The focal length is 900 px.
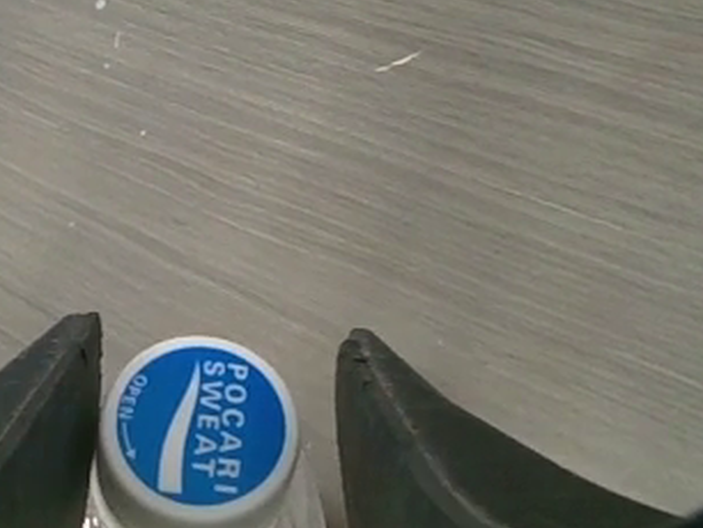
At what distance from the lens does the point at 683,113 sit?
0.420 meters

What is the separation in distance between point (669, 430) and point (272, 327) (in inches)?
7.65

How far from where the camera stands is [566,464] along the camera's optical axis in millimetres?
417

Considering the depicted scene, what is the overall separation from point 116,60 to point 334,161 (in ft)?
0.545

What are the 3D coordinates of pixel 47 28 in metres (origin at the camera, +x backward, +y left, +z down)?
(-0.566, 0.199, -0.155)

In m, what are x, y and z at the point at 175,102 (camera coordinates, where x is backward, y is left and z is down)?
(-0.520, 0.104, -0.095)

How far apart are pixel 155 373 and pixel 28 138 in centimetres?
47.2

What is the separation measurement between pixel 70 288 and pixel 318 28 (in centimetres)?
21.2

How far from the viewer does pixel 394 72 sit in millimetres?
472

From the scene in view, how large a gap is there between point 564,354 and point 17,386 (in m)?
0.344

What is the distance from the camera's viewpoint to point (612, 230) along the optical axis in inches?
16.67

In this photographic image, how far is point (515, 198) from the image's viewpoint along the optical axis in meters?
0.441

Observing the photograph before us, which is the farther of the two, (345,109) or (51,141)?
(51,141)

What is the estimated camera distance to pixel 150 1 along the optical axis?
21.15 inches

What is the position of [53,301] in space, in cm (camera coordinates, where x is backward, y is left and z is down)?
(-53.2, 18.1, 2.3)

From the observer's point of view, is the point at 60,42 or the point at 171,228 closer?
the point at 171,228

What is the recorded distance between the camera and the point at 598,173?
42.9 cm

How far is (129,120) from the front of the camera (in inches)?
20.85

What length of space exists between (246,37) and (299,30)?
0.108 ft

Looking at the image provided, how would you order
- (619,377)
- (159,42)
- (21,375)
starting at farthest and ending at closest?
(159,42) > (619,377) > (21,375)

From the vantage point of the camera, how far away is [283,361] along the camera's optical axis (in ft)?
1.550

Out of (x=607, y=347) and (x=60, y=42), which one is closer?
(x=607, y=347)

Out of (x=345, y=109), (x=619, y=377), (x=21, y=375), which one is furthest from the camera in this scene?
(x=345, y=109)
